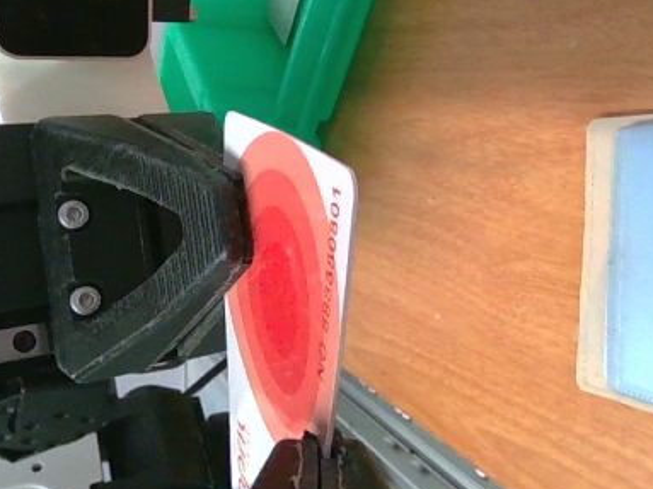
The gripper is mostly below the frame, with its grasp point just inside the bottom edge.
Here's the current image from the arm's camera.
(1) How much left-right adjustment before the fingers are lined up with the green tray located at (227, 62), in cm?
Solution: 6.5 cm left
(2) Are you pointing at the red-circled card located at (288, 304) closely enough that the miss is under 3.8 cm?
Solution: yes
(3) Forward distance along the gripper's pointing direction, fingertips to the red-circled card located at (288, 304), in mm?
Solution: ~19 mm
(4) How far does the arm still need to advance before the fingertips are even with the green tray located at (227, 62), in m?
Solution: ~0.393 m
